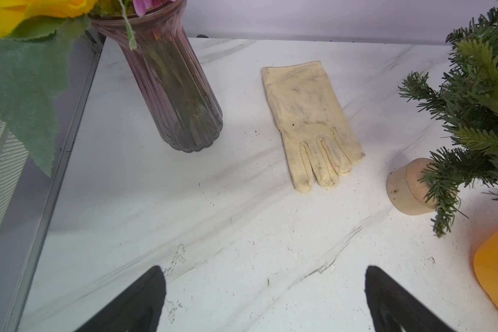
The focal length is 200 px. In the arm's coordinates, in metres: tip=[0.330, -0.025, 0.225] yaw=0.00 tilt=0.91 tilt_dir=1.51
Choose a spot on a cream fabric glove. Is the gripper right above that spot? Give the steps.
Cream fabric glove: pixel (323, 148)
Going straight down, the gripper lands at: (257, 269)
Gap right in the image ≈ 0.112 m
Gap up in the image ≈ 0.178 m
Image right, in the arm's axes = (cos(yaw), sin(yaw)) = (cos(0.00), sin(0.00)) = (1.000, 0.000)
Image up, in the arm's axes = (-sin(yaw), cos(yaw)) = (0.000, 1.000)
Move = gap right × image right + gap up × image up = 0.112 × (1.000, 0.000) + 0.178 × (0.000, 1.000) = (0.112, 0.178) m
New position = tip + move = (0.330, -0.025) + (0.112, 0.178) = (0.442, 0.153) m
Length of the move = √(0.112² + 0.178²) = 0.210 m
Lined up (within 0.02 m)? 0.210 ≥ 0.02, so no
